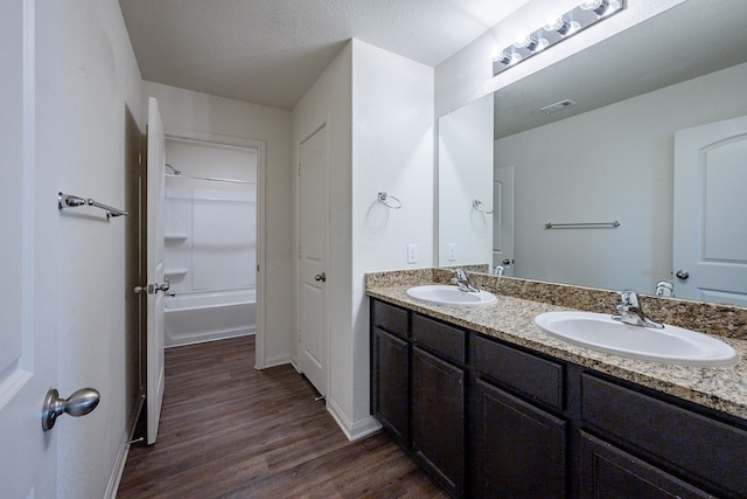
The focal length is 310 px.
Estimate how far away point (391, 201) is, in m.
1.96
